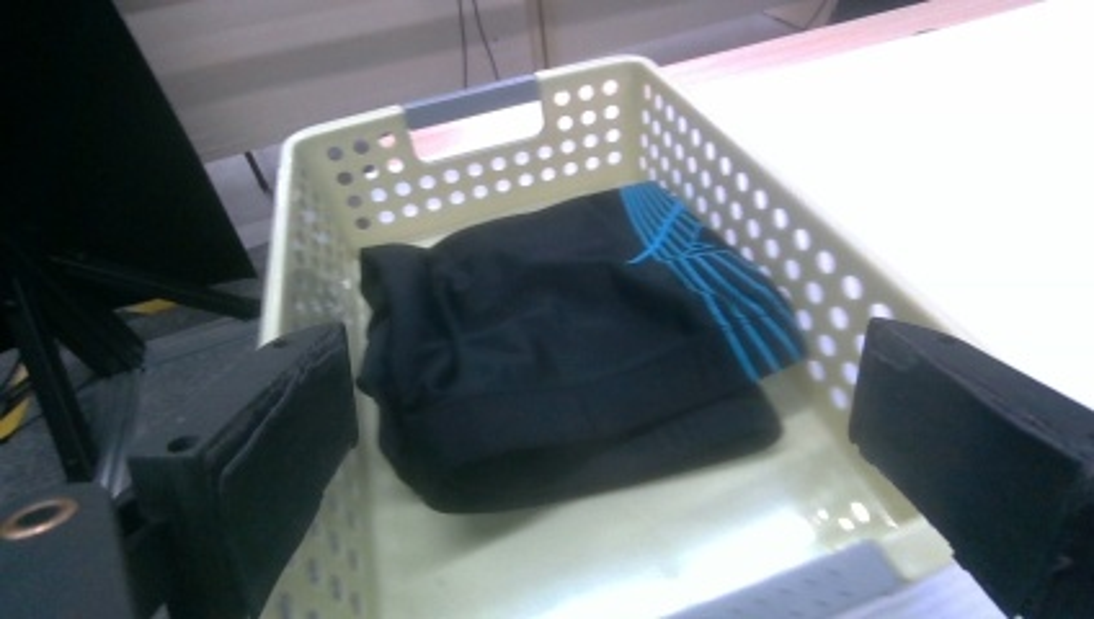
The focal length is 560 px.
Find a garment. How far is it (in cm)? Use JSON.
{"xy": [579, 334], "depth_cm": 24.4}
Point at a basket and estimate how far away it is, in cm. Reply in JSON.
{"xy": [648, 548], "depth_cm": 20.6}
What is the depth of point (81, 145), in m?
0.962
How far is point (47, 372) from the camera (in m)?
1.001
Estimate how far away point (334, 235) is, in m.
0.317
